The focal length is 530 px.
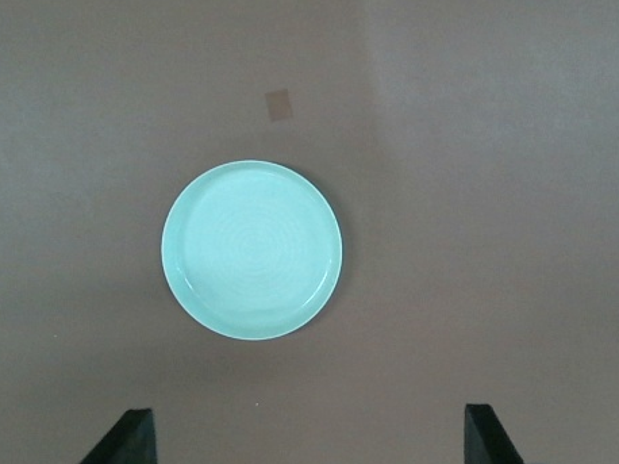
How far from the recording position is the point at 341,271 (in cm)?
55.3

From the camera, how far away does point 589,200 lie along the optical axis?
1.716 feet

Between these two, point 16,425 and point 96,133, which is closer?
point 96,133

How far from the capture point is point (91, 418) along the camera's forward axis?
0.59 metres

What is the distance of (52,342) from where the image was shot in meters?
0.59

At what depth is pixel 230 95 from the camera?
0.54 m

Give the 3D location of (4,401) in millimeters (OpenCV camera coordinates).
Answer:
(-332, 184, 599)

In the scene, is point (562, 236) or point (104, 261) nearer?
point (562, 236)

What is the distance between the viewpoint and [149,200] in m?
0.56

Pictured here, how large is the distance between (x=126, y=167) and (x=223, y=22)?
180 millimetres

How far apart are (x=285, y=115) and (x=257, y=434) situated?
345 millimetres

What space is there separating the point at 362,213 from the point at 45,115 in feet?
1.14

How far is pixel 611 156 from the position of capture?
516 mm

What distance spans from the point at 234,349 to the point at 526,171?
1.185ft

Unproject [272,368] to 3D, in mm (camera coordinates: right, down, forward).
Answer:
(-39, 146, 572)

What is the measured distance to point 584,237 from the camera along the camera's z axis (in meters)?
0.53

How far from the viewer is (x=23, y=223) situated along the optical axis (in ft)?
1.89

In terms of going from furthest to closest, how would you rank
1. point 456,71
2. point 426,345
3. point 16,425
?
1. point 16,425
2. point 426,345
3. point 456,71

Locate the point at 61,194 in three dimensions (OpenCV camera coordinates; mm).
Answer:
(-260, -40, 568)

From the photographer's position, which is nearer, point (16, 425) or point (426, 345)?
point (426, 345)

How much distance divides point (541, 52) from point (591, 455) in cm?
43.5

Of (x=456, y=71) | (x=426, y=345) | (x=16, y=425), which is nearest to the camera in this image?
(x=456, y=71)

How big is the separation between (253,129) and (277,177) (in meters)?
0.06
